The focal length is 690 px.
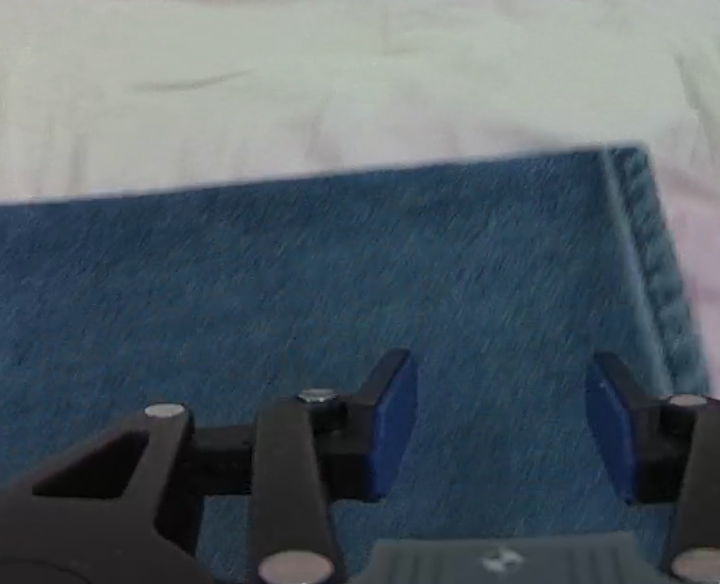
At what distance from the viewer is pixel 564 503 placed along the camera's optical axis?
207 millimetres

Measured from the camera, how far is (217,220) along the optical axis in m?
0.272

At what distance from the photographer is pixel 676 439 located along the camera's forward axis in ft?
0.294

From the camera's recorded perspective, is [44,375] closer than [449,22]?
Yes

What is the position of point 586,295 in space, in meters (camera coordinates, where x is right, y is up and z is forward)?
(0.075, -0.002, 0.232)

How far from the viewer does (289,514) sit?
0.240ft

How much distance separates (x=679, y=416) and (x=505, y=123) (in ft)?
0.803

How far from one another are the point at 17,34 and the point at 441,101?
26.1 centimetres

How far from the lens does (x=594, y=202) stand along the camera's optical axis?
0.782 ft

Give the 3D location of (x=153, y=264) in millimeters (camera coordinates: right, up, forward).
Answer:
(-79, 9, 265)

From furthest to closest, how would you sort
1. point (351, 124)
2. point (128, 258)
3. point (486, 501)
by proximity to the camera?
1. point (351, 124)
2. point (128, 258)
3. point (486, 501)

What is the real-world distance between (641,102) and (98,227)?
10.16 inches

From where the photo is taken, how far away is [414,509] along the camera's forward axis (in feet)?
0.692

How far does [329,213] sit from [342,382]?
6.9 centimetres

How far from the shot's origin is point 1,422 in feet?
0.761

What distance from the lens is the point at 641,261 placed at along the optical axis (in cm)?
22.3

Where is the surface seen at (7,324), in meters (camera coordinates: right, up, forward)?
(-0.141, -0.017, 0.258)

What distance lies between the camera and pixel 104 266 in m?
0.268

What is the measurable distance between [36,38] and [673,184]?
0.357 m

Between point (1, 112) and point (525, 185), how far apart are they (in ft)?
0.899

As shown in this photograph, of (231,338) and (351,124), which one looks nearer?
(231,338)

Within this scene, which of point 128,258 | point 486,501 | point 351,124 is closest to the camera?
point 486,501

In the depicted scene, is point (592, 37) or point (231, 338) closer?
point (231, 338)
